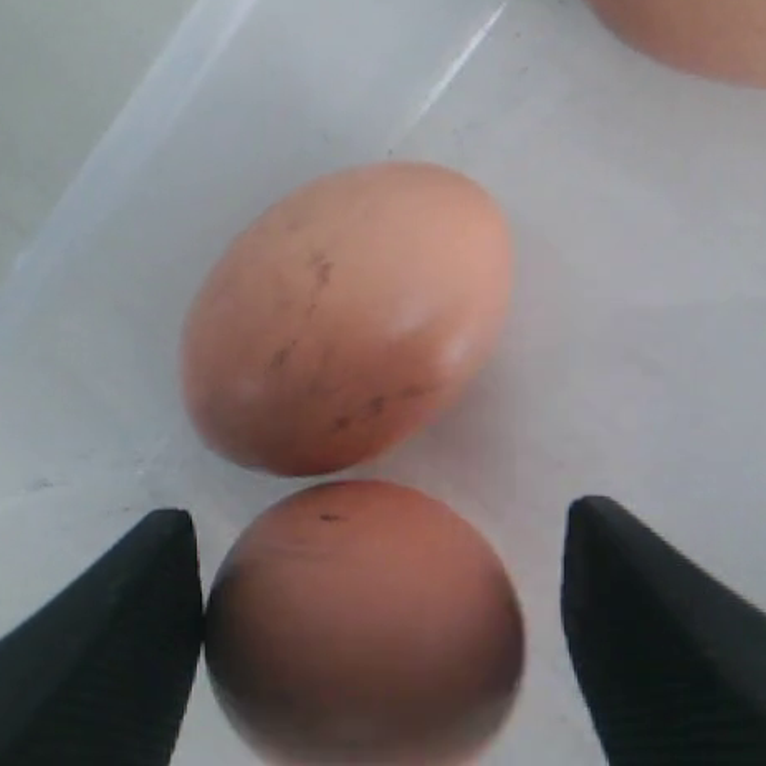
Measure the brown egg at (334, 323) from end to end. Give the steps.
Physical size ≈ 5.5 cm
Opposite edges: (194, 417), (500, 214)
Apparent size = sqrt((500 - 194)^2 + (417 - 214)^2) = 367 px
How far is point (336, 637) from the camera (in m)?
0.100
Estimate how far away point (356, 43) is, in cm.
15.6
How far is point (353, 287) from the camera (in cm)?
11.0
